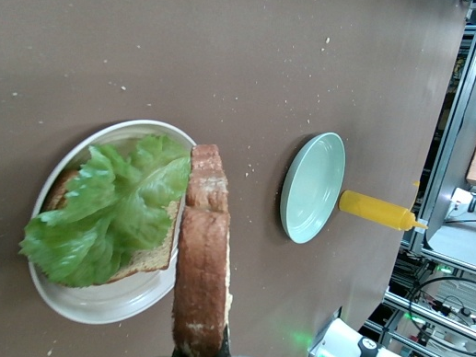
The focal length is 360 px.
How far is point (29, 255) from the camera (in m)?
0.254
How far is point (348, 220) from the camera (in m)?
0.897
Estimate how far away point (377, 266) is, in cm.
132.7
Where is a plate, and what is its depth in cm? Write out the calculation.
Position in the image: (312, 184)
Edges: (293, 241), (330, 132)
Size in the image = sqrt((330 - 293)**2 + (241 - 132)**2) = 115 px
Real size ~ 19.8 cm
Depth = focal length * real size / size in the image = 360 * 19.8 / 115 = 62.0 cm
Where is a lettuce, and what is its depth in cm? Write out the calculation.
Position in the image: (114, 216)
Edges: (55, 282), (170, 139)
Size in the image = sqrt((170 - 55)**2 + (282 - 139)**2) = 184 px
Real size ~ 16.2 cm
Depth = focal length * real size / size in the image = 360 * 16.2 / 184 = 31.7 cm
